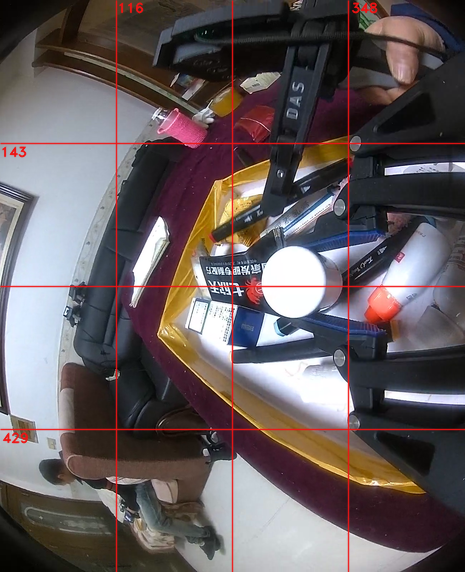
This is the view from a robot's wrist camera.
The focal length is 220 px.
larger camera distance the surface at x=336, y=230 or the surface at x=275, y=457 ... surface at x=275, y=457
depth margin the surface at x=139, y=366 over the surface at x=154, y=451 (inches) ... 14.0
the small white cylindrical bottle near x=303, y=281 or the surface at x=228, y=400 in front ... small white cylindrical bottle near x=303, y=281
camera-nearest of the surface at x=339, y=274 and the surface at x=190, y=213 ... surface at x=339, y=274
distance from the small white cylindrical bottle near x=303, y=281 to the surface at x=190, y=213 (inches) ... 14.4
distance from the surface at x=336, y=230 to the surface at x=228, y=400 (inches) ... 5.1
